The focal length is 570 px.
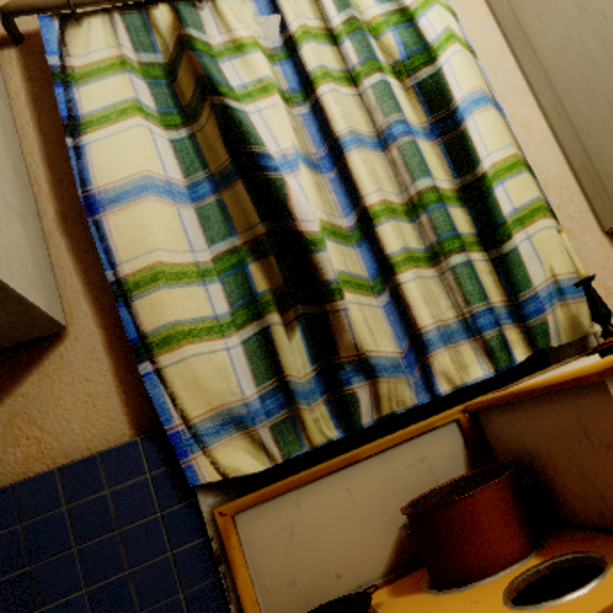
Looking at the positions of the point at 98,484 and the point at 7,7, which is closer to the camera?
the point at 98,484

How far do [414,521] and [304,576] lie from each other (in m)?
0.29

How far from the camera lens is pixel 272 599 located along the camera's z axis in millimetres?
1246

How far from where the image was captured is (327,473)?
1301 millimetres

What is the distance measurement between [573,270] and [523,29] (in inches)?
31.4

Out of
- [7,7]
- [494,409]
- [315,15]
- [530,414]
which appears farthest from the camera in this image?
[315,15]

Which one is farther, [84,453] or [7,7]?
[7,7]

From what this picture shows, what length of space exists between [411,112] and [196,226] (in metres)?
0.68

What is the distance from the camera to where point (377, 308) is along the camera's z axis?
1437 millimetres

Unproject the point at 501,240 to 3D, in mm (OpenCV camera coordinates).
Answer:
(531, -179, 1455)

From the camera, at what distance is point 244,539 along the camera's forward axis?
1.27 meters

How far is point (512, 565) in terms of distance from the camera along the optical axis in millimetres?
1016

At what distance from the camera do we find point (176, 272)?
1.40 metres

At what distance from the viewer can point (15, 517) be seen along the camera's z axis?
1.29 metres

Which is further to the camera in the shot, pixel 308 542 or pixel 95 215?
pixel 95 215

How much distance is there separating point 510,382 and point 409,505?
48cm

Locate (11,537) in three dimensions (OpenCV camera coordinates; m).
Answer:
(-0.56, 0.45, 1.28)

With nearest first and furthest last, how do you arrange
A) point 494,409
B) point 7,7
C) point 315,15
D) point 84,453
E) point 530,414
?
point 530,414, point 494,409, point 84,453, point 7,7, point 315,15

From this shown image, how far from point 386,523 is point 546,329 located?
612 mm

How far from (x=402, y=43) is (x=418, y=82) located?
0.12 m

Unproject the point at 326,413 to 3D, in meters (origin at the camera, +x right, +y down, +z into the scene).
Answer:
(0.06, 0.24, 1.34)

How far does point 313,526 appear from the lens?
128 centimetres

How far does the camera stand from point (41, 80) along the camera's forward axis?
5.17 feet
